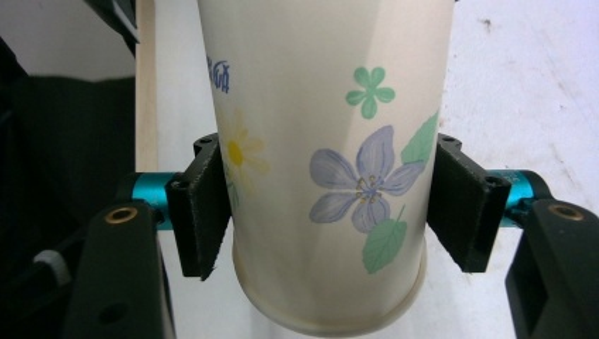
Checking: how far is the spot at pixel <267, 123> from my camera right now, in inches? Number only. 2.7
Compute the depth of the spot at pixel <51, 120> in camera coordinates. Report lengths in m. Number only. 0.283
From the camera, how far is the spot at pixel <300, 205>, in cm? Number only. 7.4
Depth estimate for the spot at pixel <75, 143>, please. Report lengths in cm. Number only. 28.3
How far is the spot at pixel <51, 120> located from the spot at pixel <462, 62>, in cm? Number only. 36.0
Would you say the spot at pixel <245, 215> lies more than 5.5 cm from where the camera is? Yes
